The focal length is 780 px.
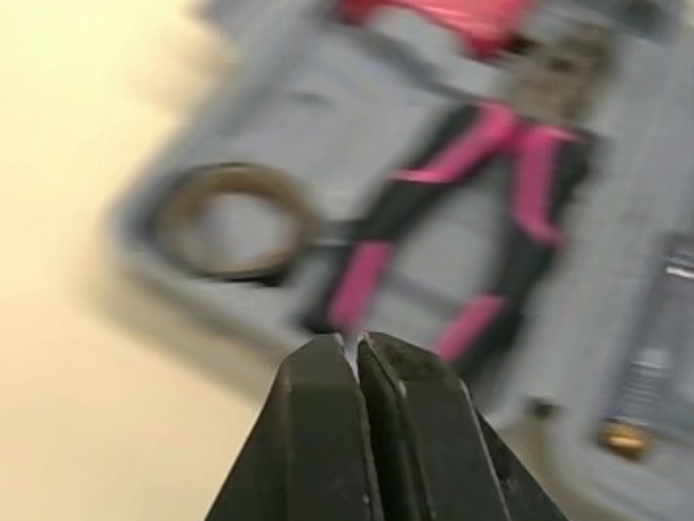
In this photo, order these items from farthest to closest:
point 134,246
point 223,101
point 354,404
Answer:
point 223,101 > point 134,246 > point 354,404

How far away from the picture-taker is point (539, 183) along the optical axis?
22.4 centimetres

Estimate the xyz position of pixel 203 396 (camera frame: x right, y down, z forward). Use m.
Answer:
(-0.037, 0.035, 0.198)

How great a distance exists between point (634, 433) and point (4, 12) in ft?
0.820

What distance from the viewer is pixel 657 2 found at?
0.280 meters

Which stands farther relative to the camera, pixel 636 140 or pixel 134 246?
pixel 636 140

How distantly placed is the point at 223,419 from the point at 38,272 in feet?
0.226

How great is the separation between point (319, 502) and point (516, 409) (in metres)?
0.134

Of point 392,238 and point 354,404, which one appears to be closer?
point 354,404

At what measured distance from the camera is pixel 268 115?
0.794 ft

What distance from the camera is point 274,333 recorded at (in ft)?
0.628

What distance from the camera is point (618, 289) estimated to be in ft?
0.676

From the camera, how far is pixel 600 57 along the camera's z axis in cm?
26.3

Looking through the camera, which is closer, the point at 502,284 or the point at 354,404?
the point at 354,404

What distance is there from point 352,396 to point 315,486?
0.56 inches

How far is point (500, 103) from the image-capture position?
0.245 meters

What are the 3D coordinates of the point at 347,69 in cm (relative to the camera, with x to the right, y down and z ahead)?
(0.0, -6.3, 25.7)

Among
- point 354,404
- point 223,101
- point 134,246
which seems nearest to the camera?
point 354,404

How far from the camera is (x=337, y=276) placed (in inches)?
7.97

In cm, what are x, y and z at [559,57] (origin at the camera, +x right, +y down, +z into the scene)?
(6.9, -6.6, 26.0)

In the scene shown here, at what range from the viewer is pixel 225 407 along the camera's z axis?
0.197 m

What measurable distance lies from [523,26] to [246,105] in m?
0.112
